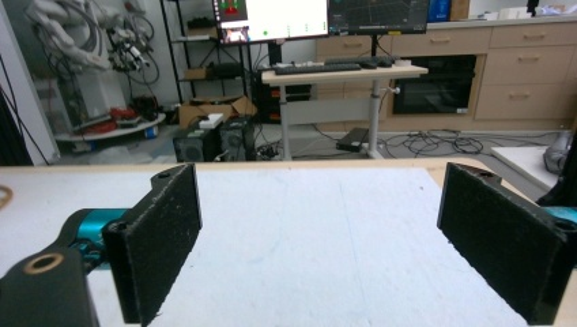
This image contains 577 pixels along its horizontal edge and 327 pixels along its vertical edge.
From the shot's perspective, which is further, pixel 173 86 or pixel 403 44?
pixel 173 86

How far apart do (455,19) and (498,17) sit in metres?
0.402

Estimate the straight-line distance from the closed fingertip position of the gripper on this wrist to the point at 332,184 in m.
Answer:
0.291

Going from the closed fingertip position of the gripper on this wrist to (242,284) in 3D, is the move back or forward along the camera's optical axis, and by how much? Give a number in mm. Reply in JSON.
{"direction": "forward", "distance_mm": 136}

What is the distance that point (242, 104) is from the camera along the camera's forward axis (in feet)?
9.112

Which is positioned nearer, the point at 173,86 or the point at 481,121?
the point at 481,121

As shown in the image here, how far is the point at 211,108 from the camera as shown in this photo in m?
2.630

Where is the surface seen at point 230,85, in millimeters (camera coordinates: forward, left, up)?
(3297, 644, 867)

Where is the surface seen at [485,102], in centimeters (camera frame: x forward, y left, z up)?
(244.5, -163.6, 50.0)

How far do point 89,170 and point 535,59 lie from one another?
295.5cm

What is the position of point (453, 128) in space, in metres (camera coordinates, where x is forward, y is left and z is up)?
(2.580, -1.448, 0.300)

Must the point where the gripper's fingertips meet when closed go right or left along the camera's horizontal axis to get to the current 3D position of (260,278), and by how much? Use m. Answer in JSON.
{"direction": "left", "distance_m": 0.033}

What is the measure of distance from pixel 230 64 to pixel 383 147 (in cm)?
176.5

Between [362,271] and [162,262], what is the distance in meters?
0.215

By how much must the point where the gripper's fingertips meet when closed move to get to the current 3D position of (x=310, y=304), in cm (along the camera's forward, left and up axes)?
(11.4, -0.8, -10.2)

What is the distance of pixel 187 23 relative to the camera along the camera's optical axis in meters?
3.065

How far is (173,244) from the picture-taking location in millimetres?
79

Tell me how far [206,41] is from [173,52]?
1.181ft

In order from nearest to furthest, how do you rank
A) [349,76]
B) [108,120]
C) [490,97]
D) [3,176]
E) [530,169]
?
1. [3,176]
2. [349,76]
3. [530,169]
4. [490,97]
5. [108,120]

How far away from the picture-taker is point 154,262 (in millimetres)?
69

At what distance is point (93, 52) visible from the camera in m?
2.540

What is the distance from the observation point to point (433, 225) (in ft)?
1.006

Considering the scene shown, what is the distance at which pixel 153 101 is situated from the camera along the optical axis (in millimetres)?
3143

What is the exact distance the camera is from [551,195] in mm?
1014

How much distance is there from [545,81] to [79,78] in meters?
3.925

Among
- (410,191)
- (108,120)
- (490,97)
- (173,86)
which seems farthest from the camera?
(173,86)

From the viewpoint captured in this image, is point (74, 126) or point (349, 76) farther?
point (74, 126)
